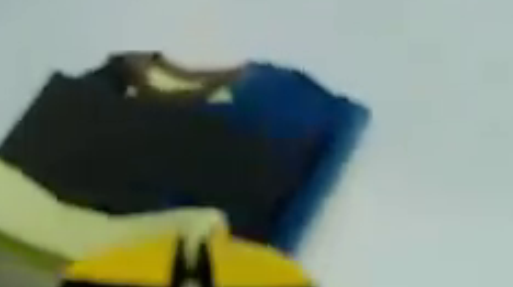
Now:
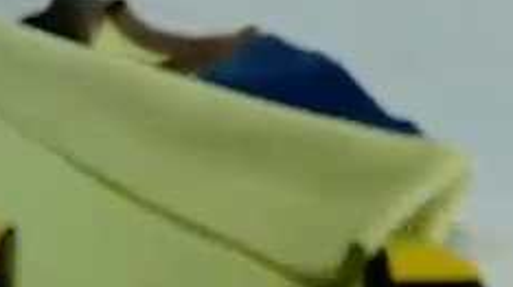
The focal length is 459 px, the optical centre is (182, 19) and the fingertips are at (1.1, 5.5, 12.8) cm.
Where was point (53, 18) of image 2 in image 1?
[111, 73]
